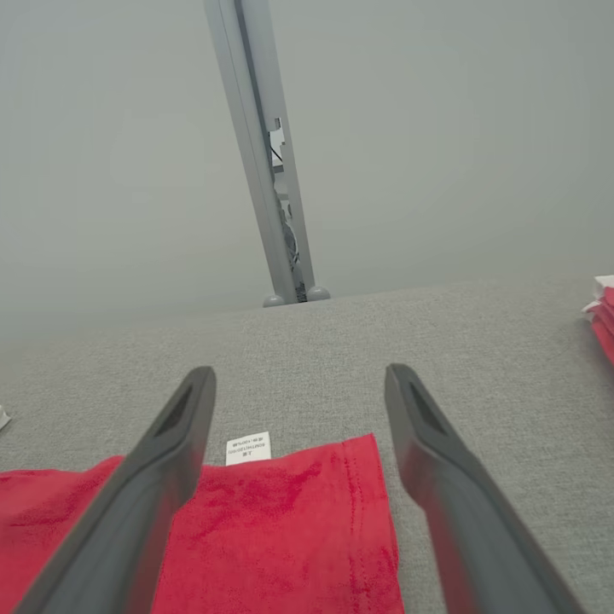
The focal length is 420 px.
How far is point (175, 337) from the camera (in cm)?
39.0
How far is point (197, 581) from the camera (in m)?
0.181
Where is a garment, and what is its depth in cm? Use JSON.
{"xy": [281, 547], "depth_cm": 18.5}
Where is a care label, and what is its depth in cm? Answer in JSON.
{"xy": [247, 448], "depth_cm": 24.2}
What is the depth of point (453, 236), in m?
0.640
